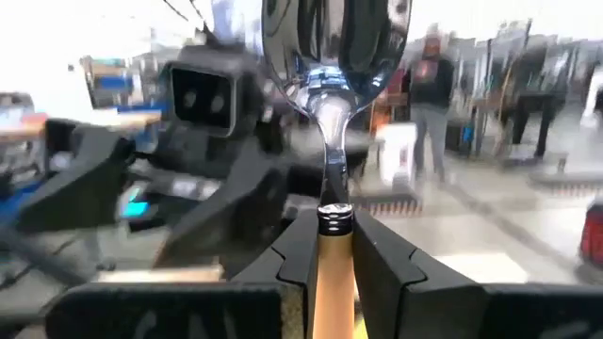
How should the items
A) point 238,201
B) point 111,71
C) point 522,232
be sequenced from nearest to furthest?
point 238,201 < point 522,232 < point 111,71

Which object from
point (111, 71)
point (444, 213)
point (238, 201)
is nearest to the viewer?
point (238, 201)

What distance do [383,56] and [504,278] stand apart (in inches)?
18.27

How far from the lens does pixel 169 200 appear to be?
0.19 metres

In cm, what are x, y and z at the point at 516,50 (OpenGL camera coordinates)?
(262.3, 150.3, -375.0)

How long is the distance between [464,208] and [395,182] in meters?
0.87

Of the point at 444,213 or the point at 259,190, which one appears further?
the point at 444,213

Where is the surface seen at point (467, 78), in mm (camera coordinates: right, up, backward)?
(2117, 1210, -3954)

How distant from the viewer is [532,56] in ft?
12.18

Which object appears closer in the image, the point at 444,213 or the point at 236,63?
the point at 236,63

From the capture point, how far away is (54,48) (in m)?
3.17

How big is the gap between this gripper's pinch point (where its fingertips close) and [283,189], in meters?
0.07

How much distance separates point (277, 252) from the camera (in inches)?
2.83

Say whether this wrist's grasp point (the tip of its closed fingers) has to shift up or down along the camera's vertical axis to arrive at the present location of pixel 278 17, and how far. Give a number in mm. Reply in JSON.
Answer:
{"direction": "up", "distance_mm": 72}

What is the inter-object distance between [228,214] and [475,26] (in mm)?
4674

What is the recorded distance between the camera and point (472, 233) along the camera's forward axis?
87.59 inches

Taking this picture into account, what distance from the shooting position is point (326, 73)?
10.8cm

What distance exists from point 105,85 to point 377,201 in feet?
10.99

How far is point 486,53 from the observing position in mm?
3844

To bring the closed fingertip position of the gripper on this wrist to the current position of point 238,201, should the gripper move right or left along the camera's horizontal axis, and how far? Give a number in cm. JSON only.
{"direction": "left", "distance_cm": 3.9}

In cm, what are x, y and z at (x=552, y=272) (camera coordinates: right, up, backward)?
(142.5, -58.5, -174.2)

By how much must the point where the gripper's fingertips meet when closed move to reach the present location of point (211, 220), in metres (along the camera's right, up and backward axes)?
(-0.047, -0.001, -0.010)

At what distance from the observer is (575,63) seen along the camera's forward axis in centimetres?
364.7

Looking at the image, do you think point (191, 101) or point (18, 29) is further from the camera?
point (18, 29)

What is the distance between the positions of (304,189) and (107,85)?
4223 mm

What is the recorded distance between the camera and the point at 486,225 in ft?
7.60

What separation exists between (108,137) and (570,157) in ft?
15.94
